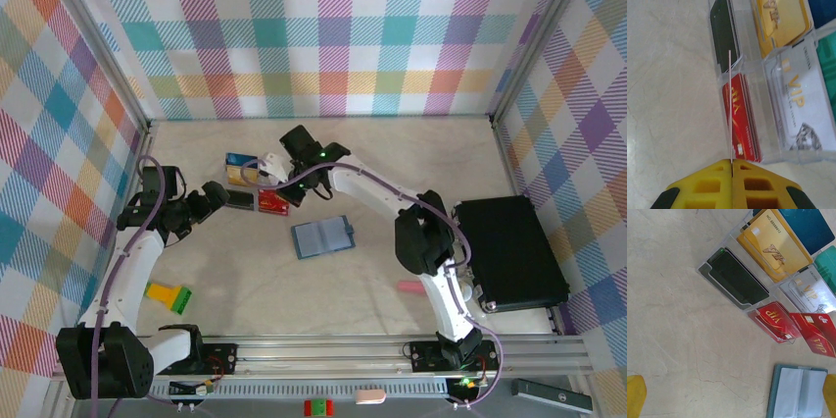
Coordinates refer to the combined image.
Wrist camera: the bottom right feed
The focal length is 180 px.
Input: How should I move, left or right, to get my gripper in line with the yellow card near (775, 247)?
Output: right
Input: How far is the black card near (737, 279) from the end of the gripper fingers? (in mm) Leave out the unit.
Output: 169
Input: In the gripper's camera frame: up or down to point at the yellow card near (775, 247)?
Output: up
